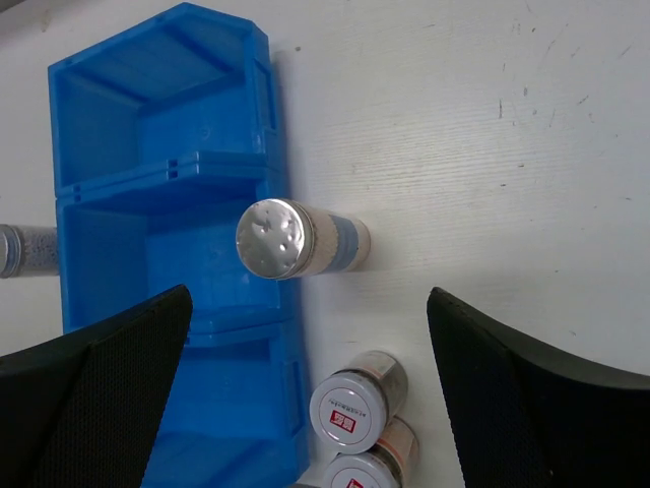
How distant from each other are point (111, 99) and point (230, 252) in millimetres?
246

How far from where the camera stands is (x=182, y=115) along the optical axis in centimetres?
50.5

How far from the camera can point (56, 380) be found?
2.97 inches

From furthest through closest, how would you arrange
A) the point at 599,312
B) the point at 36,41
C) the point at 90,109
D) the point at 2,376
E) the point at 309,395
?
the point at 36,41 > the point at 90,109 > the point at 309,395 > the point at 599,312 > the point at 2,376

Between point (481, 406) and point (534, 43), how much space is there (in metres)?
0.366

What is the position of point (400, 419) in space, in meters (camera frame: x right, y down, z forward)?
(0.074, 0.167, 0.390)

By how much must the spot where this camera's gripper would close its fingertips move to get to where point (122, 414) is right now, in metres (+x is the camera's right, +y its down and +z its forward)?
(-0.045, 0.025, -0.050)

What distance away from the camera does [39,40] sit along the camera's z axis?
0.630 metres

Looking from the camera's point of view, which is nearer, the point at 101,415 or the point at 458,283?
the point at 101,415

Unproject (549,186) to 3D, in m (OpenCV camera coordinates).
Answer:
(0.195, -0.055, 0.342)

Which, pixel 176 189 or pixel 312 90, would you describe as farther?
pixel 312 90

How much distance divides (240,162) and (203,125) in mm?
152

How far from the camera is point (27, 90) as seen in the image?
2.103 ft

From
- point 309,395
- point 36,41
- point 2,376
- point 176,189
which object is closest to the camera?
point 2,376

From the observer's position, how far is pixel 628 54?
1.056 ft

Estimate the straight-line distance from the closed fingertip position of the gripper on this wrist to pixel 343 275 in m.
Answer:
0.269

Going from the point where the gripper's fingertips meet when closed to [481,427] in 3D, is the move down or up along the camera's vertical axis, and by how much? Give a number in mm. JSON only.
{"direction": "down", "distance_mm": 27}

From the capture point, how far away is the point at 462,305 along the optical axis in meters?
0.121

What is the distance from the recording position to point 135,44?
0.403 m

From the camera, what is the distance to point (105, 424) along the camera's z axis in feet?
0.302

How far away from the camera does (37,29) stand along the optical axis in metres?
0.633

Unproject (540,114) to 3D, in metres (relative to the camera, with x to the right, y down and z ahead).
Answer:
(0.189, -0.119, 0.346)

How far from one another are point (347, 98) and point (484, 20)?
0.145m

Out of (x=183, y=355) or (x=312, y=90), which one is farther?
(x=183, y=355)

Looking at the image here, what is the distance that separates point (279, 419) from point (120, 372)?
312 mm

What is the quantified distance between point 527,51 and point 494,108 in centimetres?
5.5

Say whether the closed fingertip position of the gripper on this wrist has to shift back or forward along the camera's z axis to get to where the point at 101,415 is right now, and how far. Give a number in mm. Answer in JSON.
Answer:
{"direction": "back", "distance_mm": 59}
